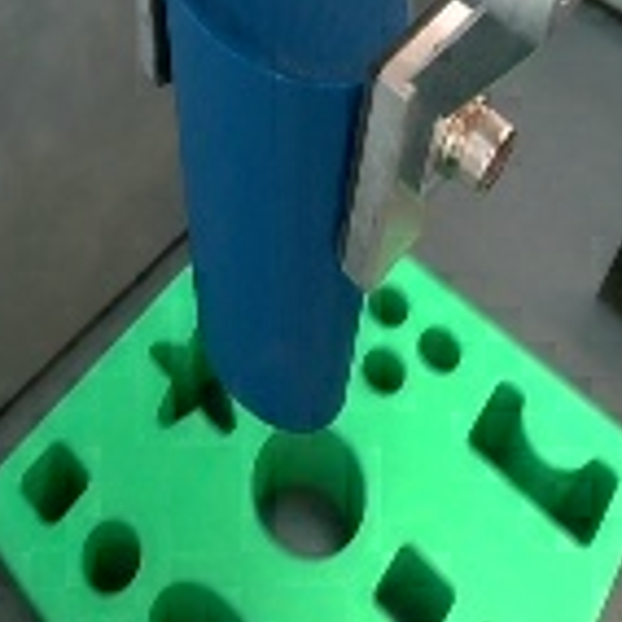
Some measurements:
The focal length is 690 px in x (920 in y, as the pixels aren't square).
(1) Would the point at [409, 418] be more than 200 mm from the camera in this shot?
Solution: yes
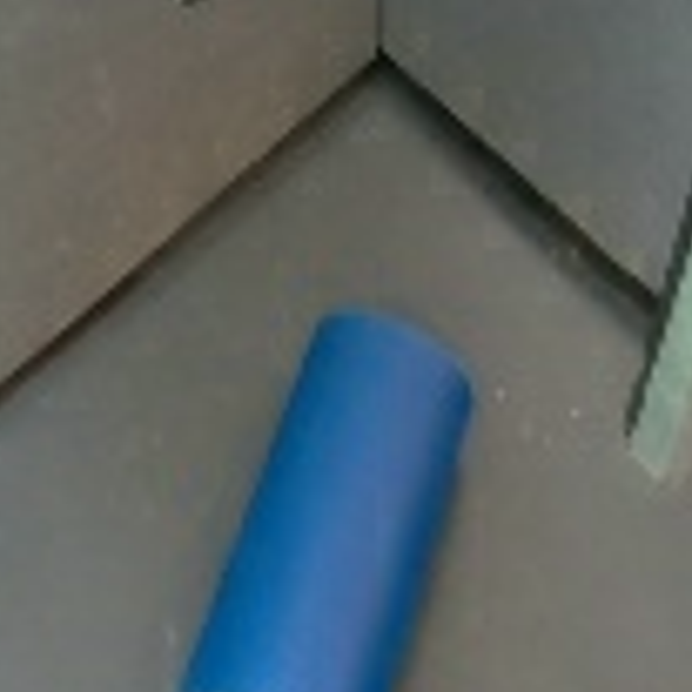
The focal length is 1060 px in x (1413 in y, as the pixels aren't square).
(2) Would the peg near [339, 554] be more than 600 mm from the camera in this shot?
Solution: no
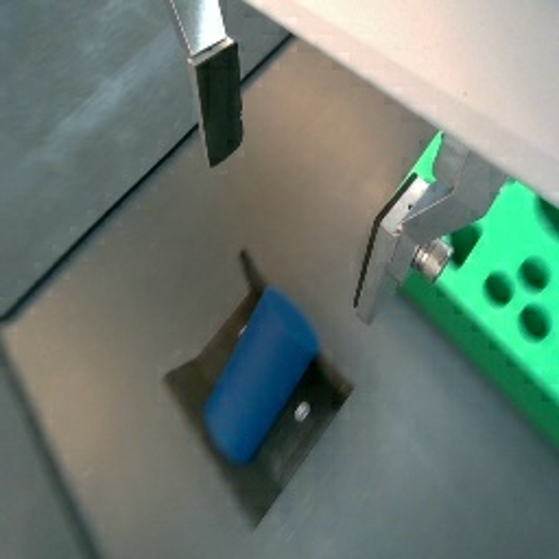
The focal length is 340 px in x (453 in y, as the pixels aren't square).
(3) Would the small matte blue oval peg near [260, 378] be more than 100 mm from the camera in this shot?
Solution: yes
